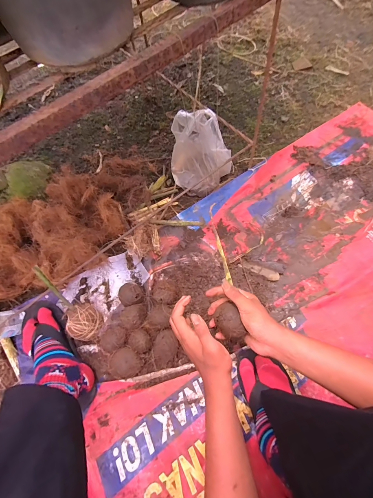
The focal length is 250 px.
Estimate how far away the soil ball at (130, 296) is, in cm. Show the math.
Opposite edges: (118, 294), (145, 294)
Real span ≈ 7.3 cm
Span in pixels = 145 − 118 = 27 px
Depth = focal length × real span / span in pixels = 250 × 7.3 / 27 = 67.6 cm
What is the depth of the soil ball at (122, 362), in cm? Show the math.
Opposite edges: (108, 362), (141, 362)
Real span ≈ 8.1 cm
Span in pixels = 141 − 108 = 33 px
Depth = focal length × real span / span in pixels = 250 × 8.1 / 33 = 61.4 cm
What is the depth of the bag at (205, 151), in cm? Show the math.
Opposite edges: (201, 109), (201, 196)
Real span ≈ 26.0 cm
Span in pixels = 196 − 109 = 87 px
Depth = focal length × real span / span in pixels = 250 × 26.0 / 87 = 74.7 cm
